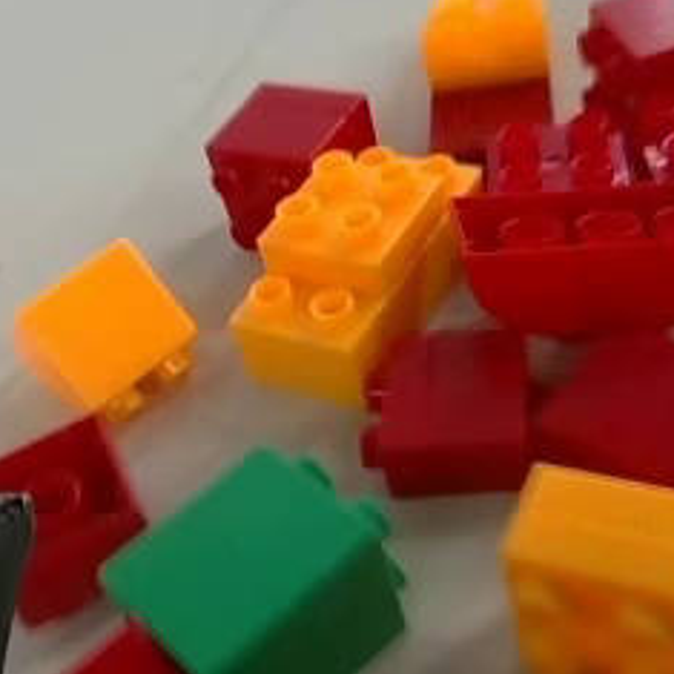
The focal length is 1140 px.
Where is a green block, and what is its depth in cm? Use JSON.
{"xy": [268, 583], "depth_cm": 18.1}
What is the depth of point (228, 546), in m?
0.189
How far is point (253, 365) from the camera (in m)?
0.251
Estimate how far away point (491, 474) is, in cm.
21.6
